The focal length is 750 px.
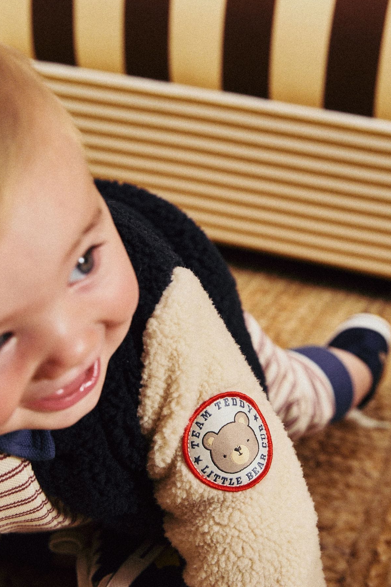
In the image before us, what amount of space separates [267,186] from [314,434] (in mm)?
358

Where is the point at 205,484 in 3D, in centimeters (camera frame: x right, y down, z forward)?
(1, 12, 47)

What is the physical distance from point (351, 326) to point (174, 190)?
0.33 metres

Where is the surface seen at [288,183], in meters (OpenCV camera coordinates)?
(0.12, -0.14, 0.97)

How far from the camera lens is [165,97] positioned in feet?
3.17

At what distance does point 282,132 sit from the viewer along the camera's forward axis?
93cm

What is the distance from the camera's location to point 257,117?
0.94 metres

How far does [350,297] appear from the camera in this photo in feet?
3.37

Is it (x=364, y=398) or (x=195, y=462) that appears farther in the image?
(x=364, y=398)

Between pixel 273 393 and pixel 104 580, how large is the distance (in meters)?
0.24

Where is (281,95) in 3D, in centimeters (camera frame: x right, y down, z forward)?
(10, -24, 92)

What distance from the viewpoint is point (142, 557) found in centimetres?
56

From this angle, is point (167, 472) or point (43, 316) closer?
point (43, 316)

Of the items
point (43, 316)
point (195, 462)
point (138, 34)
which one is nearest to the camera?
point (43, 316)

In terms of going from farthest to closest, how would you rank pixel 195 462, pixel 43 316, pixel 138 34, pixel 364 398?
pixel 138 34 → pixel 364 398 → pixel 195 462 → pixel 43 316

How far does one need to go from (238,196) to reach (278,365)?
358mm

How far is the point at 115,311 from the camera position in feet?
1.34

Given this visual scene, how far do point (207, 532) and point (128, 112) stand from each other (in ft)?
2.17

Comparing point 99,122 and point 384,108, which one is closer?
point 384,108

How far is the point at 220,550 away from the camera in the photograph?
1.57 ft

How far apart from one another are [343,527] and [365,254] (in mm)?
422

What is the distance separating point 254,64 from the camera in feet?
2.97

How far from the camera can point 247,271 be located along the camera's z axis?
1.09 m
